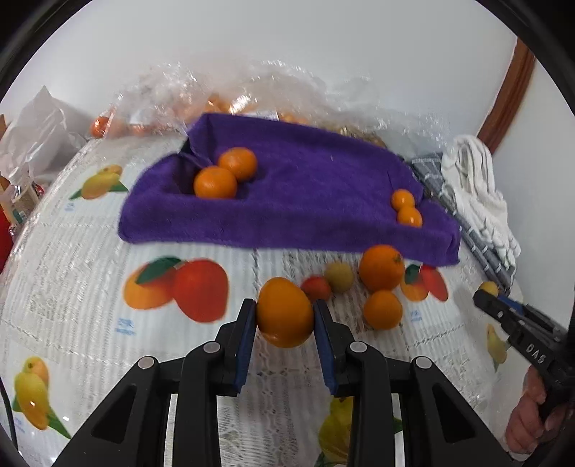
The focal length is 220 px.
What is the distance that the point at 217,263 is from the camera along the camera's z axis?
169 millimetres

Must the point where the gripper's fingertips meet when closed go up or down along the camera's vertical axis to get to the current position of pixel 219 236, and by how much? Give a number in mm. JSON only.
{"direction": "up", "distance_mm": 45}

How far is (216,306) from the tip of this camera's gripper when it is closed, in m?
0.051

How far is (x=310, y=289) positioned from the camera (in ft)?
0.509

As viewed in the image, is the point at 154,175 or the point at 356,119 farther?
the point at 356,119

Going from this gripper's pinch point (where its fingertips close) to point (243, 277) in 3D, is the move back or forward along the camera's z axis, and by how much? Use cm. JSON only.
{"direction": "forward", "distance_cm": 3.7}

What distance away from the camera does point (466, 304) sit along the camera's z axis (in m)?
0.208

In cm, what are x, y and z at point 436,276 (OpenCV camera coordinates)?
(18.5, 3.3, 22.3)

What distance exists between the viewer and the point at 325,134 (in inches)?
12.34

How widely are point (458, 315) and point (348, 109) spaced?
0.370 metres

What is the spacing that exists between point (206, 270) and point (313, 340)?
3.76 inches

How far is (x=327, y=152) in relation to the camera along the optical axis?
1.061 ft

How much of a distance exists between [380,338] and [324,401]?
0.070 metres

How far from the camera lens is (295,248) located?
7.63 inches

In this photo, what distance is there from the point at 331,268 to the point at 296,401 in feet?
0.331

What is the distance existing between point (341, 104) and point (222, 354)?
41.3cm

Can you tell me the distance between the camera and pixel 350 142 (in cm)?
32.4

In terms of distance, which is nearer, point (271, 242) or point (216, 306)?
point (216, 306)

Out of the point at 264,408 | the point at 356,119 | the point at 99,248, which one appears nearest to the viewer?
the point at 264,408

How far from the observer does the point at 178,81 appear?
0.808 feet

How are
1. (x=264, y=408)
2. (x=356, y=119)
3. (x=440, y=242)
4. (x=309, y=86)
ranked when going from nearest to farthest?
1. (x=264, y=408)
2. (x=440, y=242)
3. (x=309, y=86)
4. (x=356, y=119)

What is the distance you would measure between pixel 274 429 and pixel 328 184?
26.2 centimetres

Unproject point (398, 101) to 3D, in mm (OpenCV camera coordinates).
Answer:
(257, -337, 372)

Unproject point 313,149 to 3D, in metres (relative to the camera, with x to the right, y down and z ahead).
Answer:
(0.044, -0.156, 0.319)

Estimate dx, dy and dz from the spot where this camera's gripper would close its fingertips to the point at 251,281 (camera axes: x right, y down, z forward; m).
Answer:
(-0.026, -0.010, 0.036)

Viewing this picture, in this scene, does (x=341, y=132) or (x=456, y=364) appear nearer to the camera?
(x=456, y=364)

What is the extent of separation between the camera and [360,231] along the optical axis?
193mm
